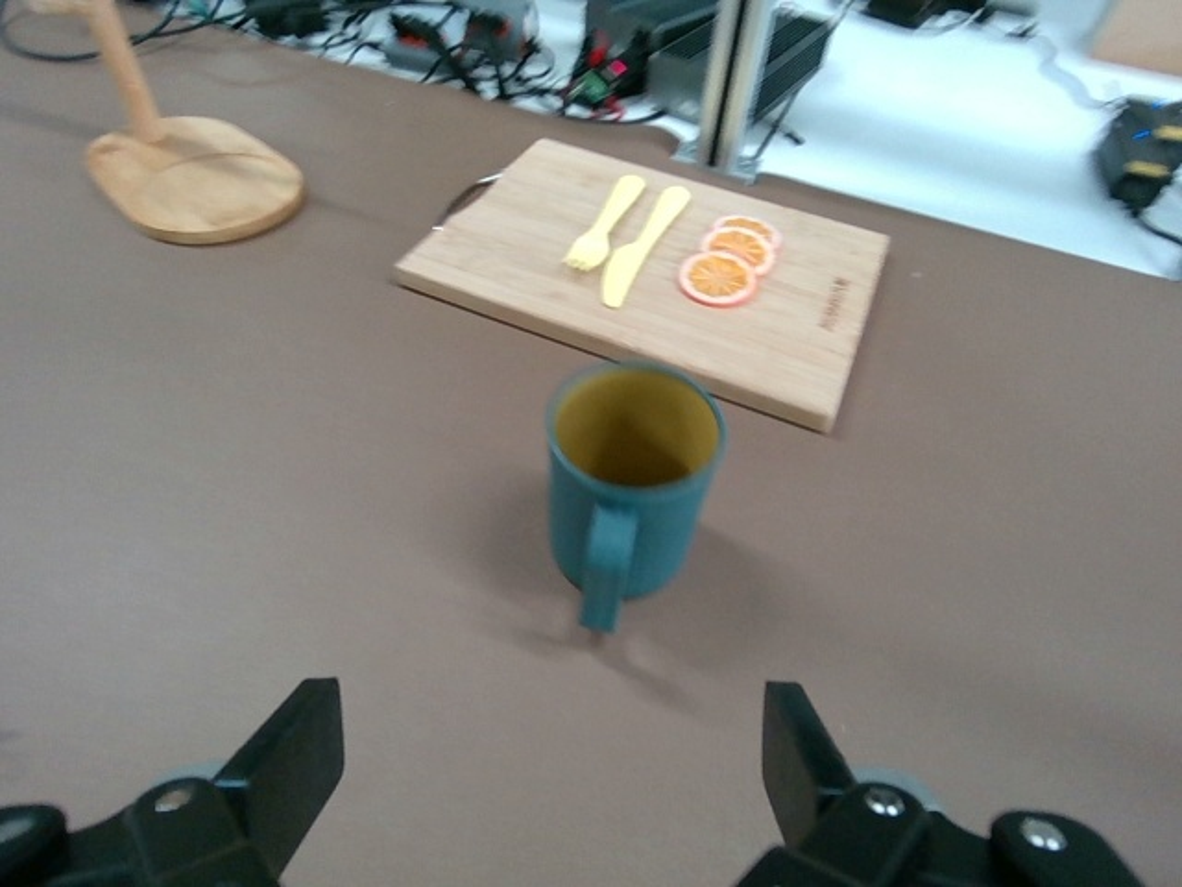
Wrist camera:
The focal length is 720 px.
How far does the cup at pixel (634, 429) lie from the point of view of this shot? Use a full sentence.
Answer: The z-distance from the camera to the cup at pixel (634, 429) is 36.9cm.
Not the length, the width: how wide is the cup at pixel (634, 429)? Use a full sentence.
Answer: The span of the cup at pixel (634, 429) from edge to edge is 7.3cm.
How long is the cup at pixel (634, 429) at its longest point? Use a full sentence.
Answer: From one end to the other, the cup at pixel (634, 429) is roughly 11.8cm.
